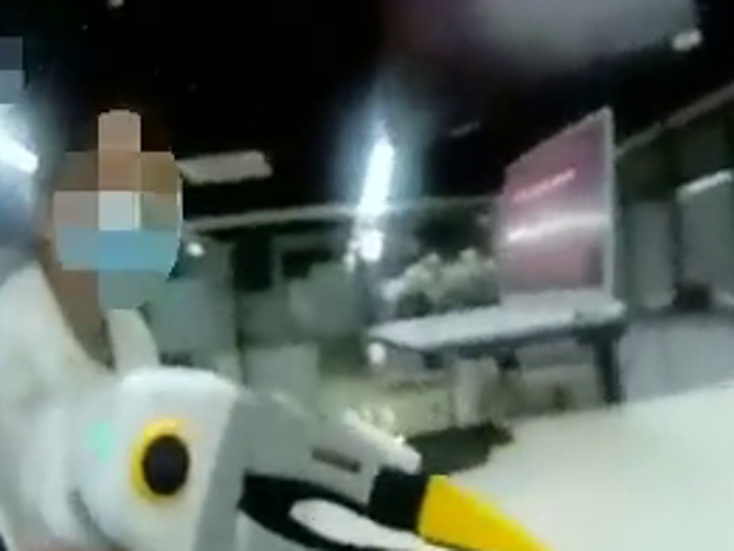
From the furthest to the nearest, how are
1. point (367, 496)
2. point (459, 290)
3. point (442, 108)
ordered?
point (459, 290) → point (442, 108) → point (367, 496)

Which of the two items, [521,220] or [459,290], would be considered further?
[459,290]

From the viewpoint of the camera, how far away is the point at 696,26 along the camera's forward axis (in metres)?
0.575

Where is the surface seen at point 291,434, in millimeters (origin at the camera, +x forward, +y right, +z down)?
(215, -30, 58)

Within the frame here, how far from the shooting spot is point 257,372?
158.85 inches

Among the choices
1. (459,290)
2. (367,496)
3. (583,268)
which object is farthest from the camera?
(459,290)

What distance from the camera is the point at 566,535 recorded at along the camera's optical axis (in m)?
0.331

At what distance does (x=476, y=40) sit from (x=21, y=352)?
0.739m

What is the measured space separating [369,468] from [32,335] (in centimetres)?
49.0

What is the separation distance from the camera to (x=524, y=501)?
0.409 m

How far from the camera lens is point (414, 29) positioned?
966 millimetres

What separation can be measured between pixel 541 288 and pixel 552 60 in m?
0.330

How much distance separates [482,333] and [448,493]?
0.491m

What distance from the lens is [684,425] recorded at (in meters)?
0.547

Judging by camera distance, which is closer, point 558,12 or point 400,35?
point 558,12

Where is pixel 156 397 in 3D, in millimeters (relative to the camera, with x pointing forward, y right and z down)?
(195, -75, 40)

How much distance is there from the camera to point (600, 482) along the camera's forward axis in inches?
16.58

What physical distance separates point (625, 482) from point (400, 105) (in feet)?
2.530

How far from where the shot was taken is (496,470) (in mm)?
503

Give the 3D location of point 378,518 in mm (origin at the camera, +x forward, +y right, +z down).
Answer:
(194, 1, 83)

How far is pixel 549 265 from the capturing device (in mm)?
817

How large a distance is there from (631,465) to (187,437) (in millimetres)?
394

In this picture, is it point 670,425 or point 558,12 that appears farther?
point 558,12
